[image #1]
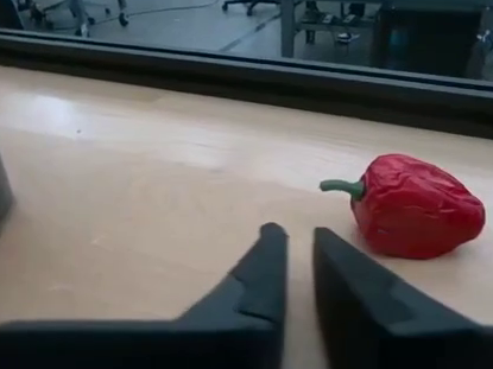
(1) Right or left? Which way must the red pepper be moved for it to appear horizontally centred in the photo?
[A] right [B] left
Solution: B
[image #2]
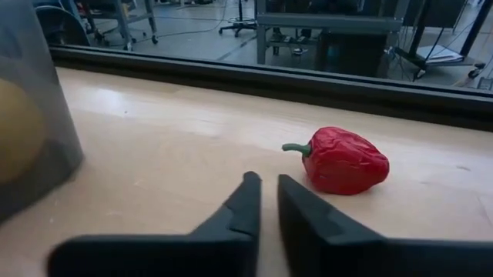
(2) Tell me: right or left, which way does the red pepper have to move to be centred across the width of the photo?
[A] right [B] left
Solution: B
